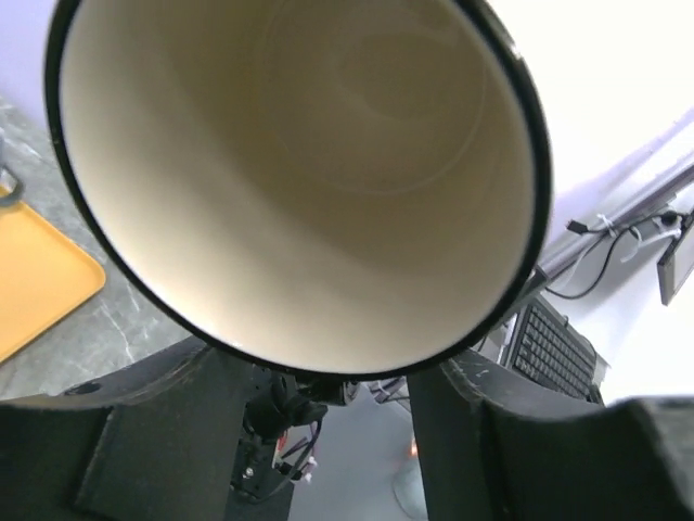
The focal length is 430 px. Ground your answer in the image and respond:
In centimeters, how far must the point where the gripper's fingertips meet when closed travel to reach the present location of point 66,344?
43.6

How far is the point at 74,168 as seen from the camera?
7.4 centimetres

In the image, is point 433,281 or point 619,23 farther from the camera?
point 619,23

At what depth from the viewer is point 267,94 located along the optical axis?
127 millimetres

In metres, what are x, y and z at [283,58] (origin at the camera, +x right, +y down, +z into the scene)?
(-0.018, -0.061, 0.125)

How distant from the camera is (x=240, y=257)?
102 mm

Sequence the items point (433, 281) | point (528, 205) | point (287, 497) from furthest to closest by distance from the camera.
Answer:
point (287, 497) → point (433, 281) → point (528, 205)

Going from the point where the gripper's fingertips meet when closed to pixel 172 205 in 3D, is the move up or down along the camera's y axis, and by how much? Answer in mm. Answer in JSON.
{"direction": "up", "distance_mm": 30}

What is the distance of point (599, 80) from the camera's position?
2.286 feet

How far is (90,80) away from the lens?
0.236 feet

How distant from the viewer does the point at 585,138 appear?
2.419 ft

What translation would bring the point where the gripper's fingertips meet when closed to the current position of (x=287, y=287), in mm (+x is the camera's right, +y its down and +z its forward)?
(-8, -12, -45)

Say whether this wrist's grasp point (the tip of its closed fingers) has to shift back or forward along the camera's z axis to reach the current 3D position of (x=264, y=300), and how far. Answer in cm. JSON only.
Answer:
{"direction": "back", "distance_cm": 5.0}

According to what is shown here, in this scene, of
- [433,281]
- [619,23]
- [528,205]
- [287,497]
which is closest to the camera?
[528,205]

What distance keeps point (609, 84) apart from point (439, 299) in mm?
802

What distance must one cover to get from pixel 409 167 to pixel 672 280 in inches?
28.31

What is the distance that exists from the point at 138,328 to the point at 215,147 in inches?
20.09

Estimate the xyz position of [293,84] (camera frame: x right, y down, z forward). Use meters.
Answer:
(-0.016, -0.055, 0.130)

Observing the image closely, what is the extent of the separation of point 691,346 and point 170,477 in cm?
106.5

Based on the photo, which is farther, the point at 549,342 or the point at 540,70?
the point at 549,342

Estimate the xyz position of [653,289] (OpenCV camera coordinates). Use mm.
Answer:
(607, 51, 828)

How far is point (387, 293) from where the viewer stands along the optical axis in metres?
0.102

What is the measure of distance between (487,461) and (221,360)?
72 millimetres

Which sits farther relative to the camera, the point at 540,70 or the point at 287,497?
the point at 540,70

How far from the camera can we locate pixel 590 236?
0.717 metres

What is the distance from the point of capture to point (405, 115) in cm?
13.2

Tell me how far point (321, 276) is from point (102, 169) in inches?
2.11
